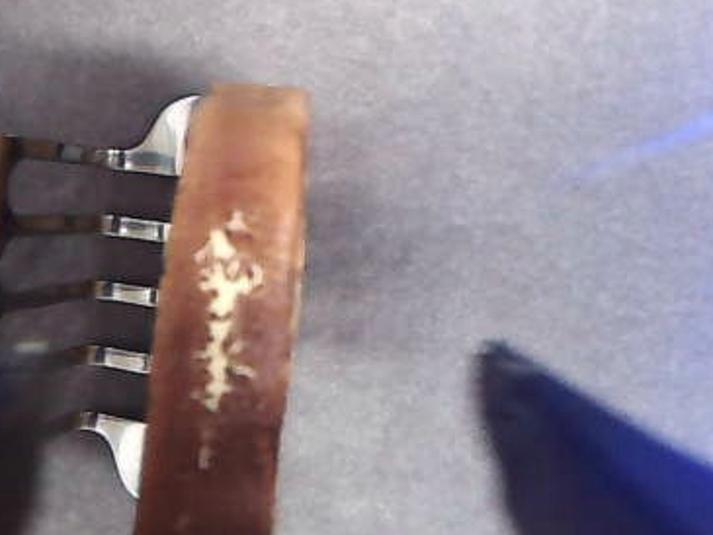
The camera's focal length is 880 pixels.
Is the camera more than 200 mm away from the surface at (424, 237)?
yes
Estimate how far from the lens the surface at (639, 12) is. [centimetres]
Somewhere near 24 cm.
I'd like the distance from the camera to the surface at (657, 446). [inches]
Approximately 4 in.
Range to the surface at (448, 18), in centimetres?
It's 25 cm away.
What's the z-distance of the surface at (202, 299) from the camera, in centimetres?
Close to 8 cm.
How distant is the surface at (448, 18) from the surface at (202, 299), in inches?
Roughly 7 in in a straight line.
